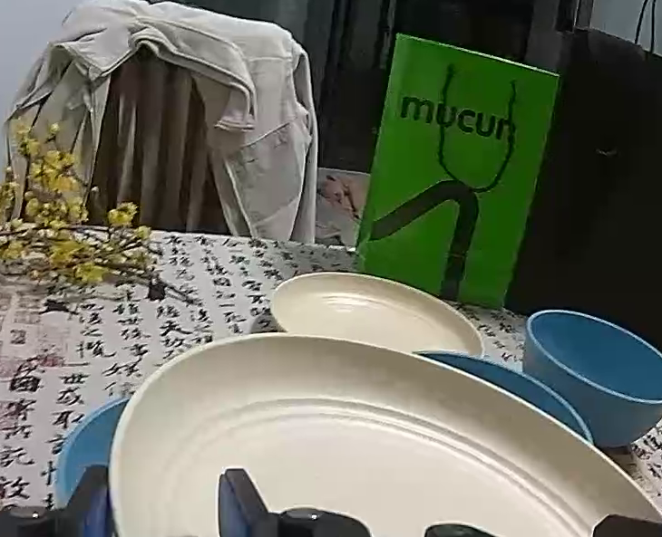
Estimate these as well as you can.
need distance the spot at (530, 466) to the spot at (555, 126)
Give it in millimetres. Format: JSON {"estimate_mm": 544}
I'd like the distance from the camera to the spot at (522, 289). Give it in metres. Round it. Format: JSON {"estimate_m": 0.78}
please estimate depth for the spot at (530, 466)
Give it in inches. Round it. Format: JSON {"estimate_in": 10}
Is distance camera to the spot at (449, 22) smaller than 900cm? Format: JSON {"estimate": true}
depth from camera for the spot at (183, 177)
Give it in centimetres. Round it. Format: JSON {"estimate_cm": 139}
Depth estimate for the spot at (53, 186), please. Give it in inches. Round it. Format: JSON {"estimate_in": 21}
